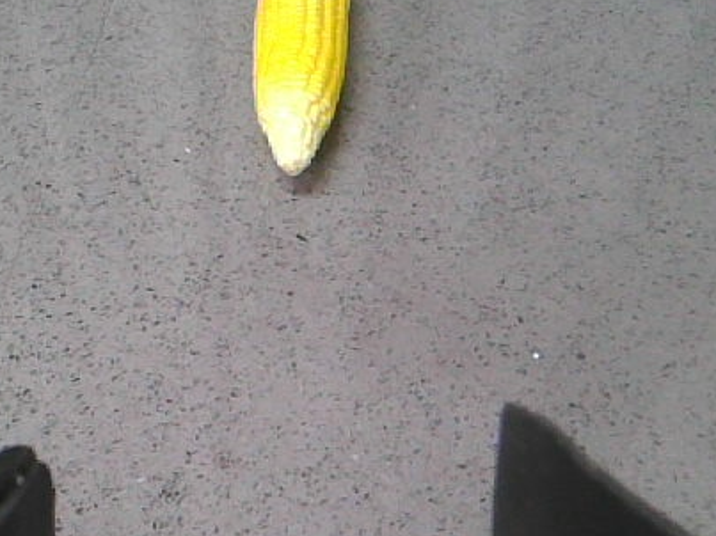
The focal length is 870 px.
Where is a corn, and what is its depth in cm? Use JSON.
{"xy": [302, 41], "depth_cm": 42.1}
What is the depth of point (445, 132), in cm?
44.1
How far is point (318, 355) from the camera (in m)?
0.35
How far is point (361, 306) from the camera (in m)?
0.36
